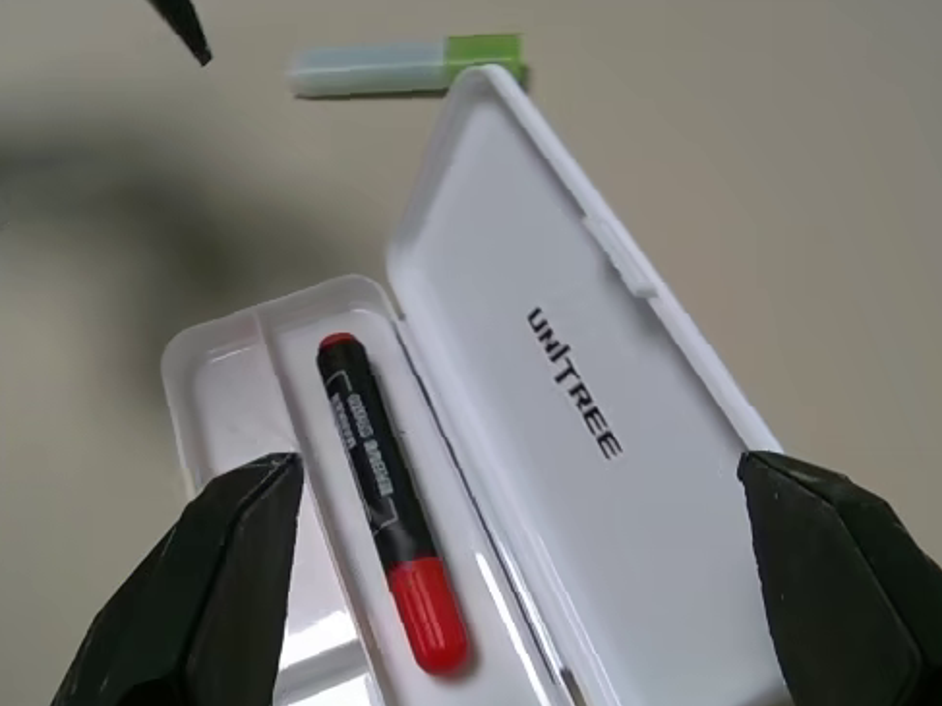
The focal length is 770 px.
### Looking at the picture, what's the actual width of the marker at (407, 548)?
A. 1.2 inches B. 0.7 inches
B

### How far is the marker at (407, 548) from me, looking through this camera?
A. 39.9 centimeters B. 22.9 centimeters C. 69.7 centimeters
B

